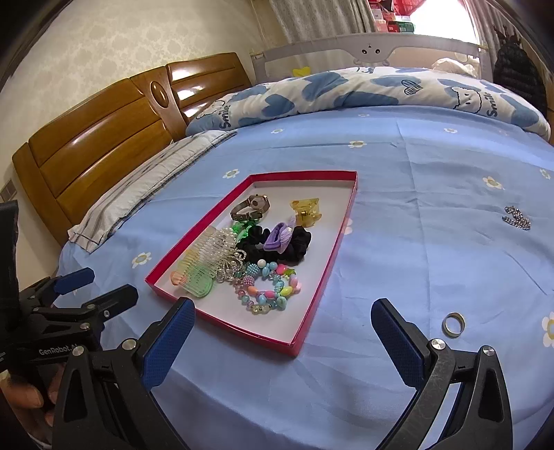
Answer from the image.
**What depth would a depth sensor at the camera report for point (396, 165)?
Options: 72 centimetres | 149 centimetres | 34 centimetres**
34 centimetres

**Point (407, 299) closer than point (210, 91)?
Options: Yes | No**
Yes

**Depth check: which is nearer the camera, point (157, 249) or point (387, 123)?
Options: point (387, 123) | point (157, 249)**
point (157, 249)

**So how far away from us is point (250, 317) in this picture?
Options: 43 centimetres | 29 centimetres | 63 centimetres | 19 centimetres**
19 centimetres

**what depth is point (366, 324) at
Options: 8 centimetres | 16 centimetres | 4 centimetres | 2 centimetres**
16 centimetres

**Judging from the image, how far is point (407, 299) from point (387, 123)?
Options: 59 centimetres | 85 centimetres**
59 centimetres

